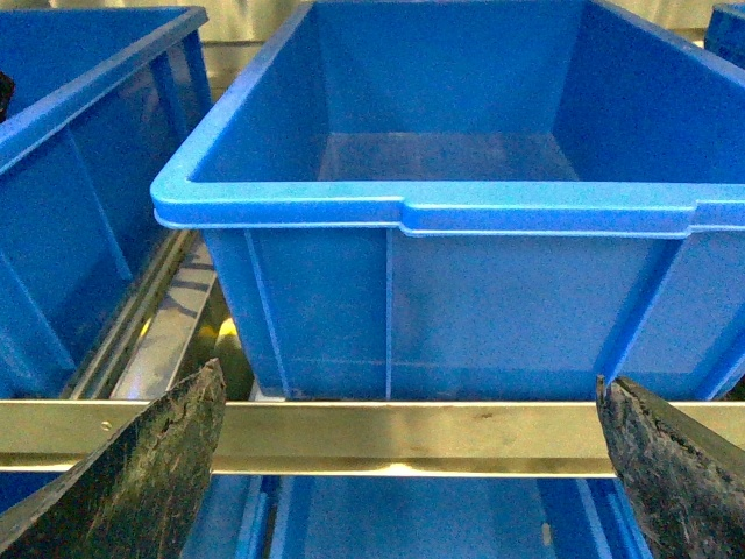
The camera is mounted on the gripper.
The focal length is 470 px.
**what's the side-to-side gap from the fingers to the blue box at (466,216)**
Should be 2.9 cm right.

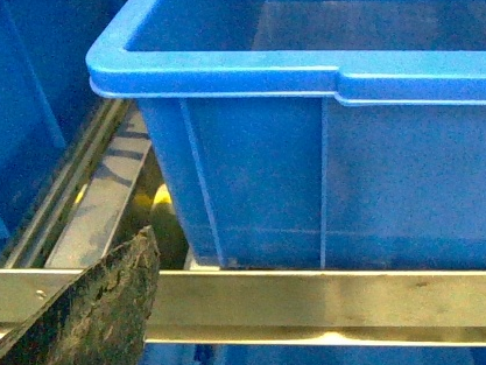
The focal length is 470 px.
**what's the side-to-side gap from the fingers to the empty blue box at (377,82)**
Should be 2.0 cm right.

